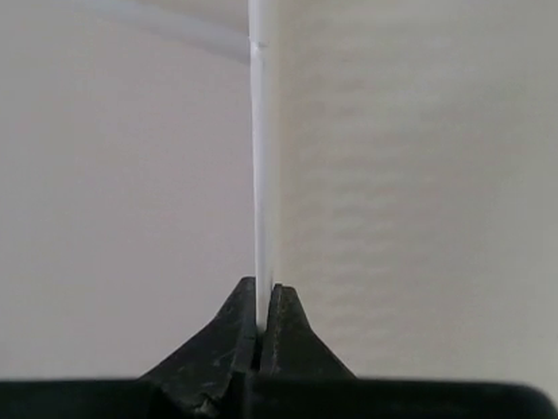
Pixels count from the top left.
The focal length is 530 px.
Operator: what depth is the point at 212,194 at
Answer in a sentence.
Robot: The point at 212,194 lies at roughly 592 millimetres from the camera.
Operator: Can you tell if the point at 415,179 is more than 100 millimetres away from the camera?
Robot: yes
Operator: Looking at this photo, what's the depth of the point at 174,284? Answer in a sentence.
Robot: The z-distance from the camera to the point at 174,284 is 543 millimetres.
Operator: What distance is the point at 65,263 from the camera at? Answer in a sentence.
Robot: The camera depth at the point at 65,263 is 488 millimetres.
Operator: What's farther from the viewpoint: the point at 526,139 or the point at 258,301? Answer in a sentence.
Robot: Comparing how far the point at 526,139 and the point at 258,301 are from the camera, the farther is the point at 526,139.
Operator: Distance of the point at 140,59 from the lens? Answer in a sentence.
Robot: The camera depth at the point at 140,59 is 582 millimetres.
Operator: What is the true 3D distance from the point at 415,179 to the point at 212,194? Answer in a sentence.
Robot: The segment joining the point at 415,179 and the point at 212,194 has a length of 390 millimetres.
